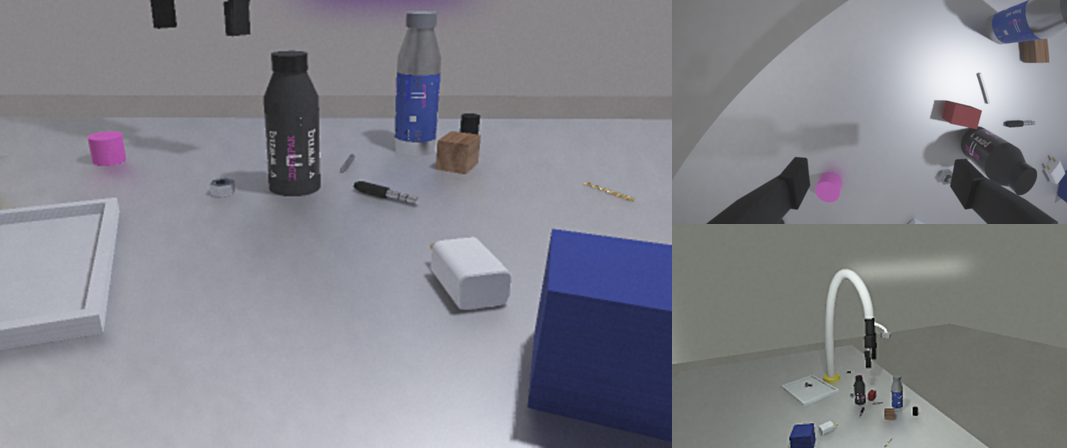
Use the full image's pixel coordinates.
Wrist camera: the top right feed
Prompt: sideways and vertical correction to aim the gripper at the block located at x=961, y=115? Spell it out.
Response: right ten centimetres, up two centimetres

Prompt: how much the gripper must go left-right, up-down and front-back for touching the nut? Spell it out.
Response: right nine centimetres, down six centimetres, forward eleven centimetres

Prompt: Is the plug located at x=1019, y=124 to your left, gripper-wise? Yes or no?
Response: no

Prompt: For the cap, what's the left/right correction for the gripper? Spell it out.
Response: left six centimetres

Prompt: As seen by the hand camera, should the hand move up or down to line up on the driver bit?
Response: up

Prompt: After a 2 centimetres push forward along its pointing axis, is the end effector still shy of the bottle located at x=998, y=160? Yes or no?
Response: yes

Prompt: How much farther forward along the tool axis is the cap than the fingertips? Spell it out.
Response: ten centimetres

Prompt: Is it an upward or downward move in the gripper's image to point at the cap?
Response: down

